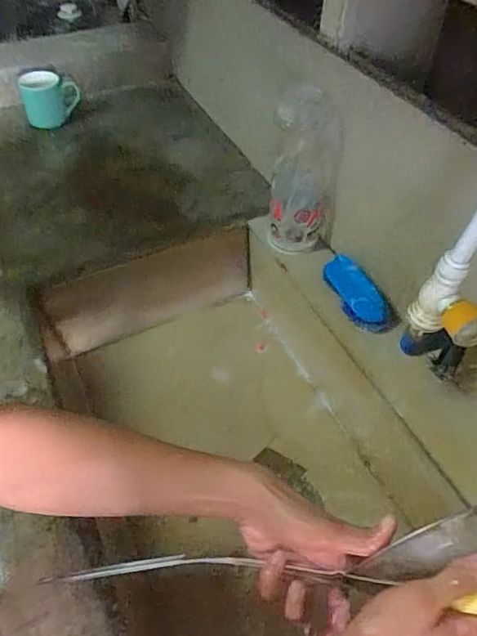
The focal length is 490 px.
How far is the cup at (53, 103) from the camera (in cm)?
104.9
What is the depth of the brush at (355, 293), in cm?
72.8
